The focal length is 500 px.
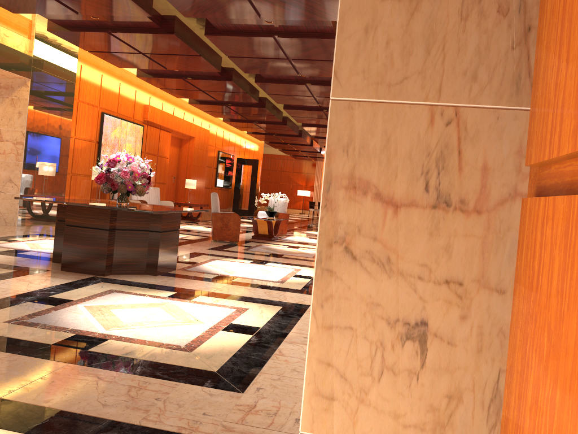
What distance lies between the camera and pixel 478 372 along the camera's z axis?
0.84m

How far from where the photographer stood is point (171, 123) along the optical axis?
15.1m

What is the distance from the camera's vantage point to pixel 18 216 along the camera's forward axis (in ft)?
30.4

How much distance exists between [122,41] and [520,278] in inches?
334

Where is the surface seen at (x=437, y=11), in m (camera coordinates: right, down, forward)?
(0.25, -0.32, 0.86)

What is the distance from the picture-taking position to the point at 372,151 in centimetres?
88

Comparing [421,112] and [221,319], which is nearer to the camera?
[421,112]

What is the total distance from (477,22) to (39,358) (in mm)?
2813

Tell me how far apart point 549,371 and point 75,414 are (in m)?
2.11

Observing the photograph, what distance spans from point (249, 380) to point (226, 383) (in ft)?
0.47

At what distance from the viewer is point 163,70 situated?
33.9 ft

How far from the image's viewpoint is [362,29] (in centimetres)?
88

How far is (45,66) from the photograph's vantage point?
31.6 ft

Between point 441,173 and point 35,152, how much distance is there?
1013cm

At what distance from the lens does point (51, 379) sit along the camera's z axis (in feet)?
8.16

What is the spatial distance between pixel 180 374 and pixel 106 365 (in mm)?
418

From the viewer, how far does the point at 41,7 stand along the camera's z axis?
6829 mm

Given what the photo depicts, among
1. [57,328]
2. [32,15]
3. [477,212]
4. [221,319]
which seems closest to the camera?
[477,212]

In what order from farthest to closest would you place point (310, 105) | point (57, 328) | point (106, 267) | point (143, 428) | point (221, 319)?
point (310, 105) > point (106, 267) > point (221, 319) > point (57, 328) > point (143, 428)

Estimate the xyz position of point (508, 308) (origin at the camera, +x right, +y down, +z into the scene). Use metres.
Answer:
(0.36, 0.18, 0.83)

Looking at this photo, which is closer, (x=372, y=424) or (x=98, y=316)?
(x=372, y=424)

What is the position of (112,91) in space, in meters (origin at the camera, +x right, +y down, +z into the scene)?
(-4.26, -2.54, 12.05)
